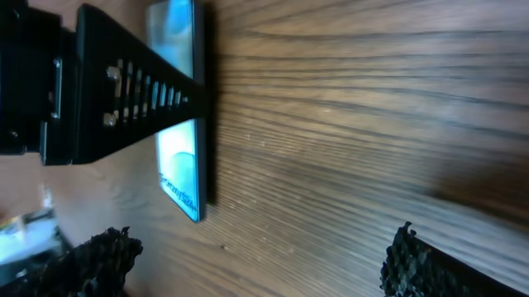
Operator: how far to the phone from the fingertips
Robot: Approx. 6.4 in.
